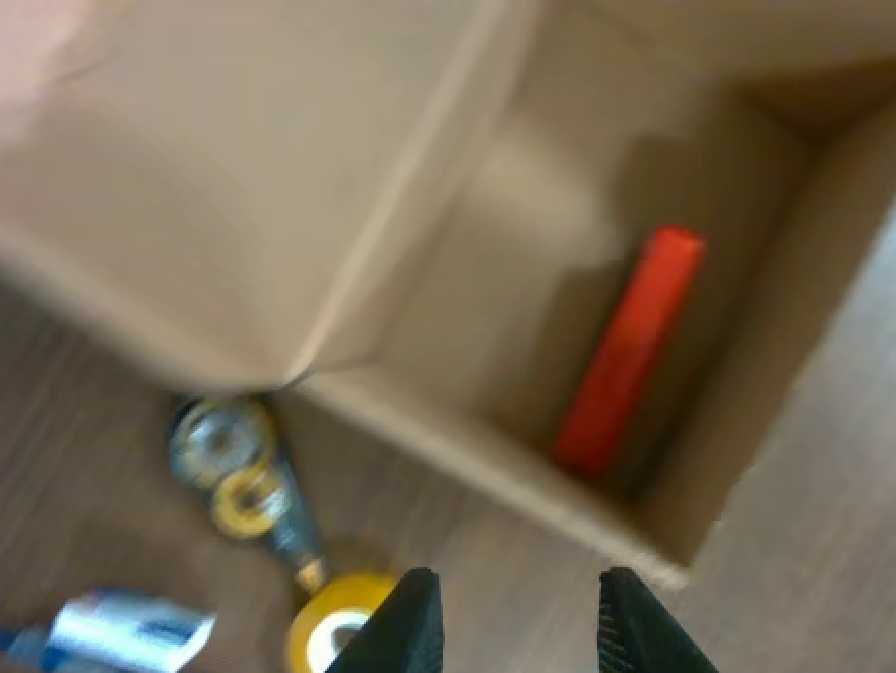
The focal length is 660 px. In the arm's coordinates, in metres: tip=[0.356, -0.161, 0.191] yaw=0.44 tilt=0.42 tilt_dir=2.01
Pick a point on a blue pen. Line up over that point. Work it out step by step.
Blue pen: at (19, 643)
Going straight down, the gripper lands at: (523, 462)
Gap right in the picture ~ -0.222 m
Gap up in the picture ~ -0.097 m
Picture right, in the arm's axes = (cos(yaw), sin(yaw)) = (cos(0.44), sin(0.44)) = (0.905, 0.426)
Picture up, in the arm's axes = (-sin(yaw), cos(yaw)) = (-0.426, 0.905)
Move = gap right * picture right + gap up * picture up = -0.222 * (0.905, 0.426) + (-0.097) * (-0.426, 0.905) = (-0.160, -0.182) m
Target = tip + move = (0.356, -0.161) + (-0.160, -0.182) = (0.196, -0.343) m
Length of the move = sqrt((-0.160)**2 + (-0.182)**2) = 0.242 m
Lined up already (within 0.02 m)? 0.242 >= 0.02, so no
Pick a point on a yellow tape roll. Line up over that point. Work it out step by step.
Yellow tape roll: at (344, 606)
Going straight down, the gripper lands at: (523, 462)
Gap right in the picture ~ -0.076 m
Gap up in the picture ~ -0.076 m
Picture right, in the arm's axes = (cos(yaw), sin(yaw)) = (cos(0.44), sin(0.44)) = (0.905, 0.426)
Picture up, in the arm's axes = (-sin(yaw), cos(yaw)) = (-0.426, 0.905)
Move = gap right * picture right + gap up * picture up = -0.076 * (0.905, 0.426) + (-0.076) * (-0.426, 0.905) = (-0.036, -0.101) m
Target = tip + move = (0.356, -0.161) + (-0.036, -0.101) = (0.320, -0.262) m
Length of the move = sqrt((-0.036)**2 + (-0.101)**2) = 0.107 m
Lined up already (within 0.02 m)? 0.107 >= 0.02, so no
